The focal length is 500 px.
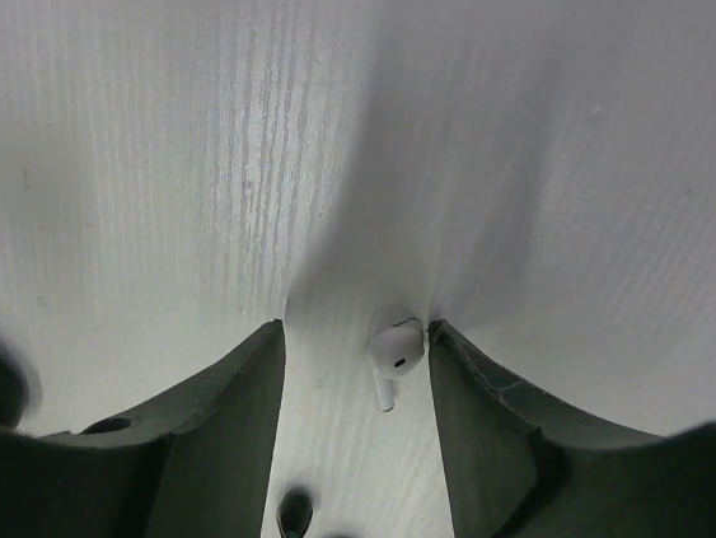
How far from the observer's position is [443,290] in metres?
0.145

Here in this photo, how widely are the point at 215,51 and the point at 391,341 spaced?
9.5 cm

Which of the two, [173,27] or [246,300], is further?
[246,300]

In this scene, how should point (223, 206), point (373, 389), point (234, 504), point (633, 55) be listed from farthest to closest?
point (373, 389)
point (223, 206)
point (633, 55)
point (234, 504)

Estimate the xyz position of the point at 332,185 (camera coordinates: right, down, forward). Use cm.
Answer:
(-0.7, -2.3, 13.6)

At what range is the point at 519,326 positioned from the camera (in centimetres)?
14.6

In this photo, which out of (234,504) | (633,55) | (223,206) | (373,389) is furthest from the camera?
(373,389)

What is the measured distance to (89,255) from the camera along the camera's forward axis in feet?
0.516

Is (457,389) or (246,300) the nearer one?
(457,389)

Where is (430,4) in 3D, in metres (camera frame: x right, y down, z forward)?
(0.017, -0.060, 0.113)

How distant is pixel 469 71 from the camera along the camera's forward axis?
11.8 cm

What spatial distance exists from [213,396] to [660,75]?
11.9 centimetres

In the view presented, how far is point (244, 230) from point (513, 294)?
0.080m

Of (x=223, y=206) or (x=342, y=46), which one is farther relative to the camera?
(x=223, y=206)

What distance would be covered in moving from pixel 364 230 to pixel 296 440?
0.087m

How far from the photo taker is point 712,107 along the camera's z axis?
0.114m

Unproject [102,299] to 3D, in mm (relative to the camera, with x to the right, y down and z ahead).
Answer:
(-85, 10, 164)

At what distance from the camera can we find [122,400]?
0.603 ft

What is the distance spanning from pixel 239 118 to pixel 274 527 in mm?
164

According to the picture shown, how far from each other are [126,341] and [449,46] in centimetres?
13.9

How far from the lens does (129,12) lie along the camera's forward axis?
123 mm

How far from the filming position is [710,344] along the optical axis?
140mm

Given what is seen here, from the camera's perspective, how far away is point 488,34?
0.375 feet
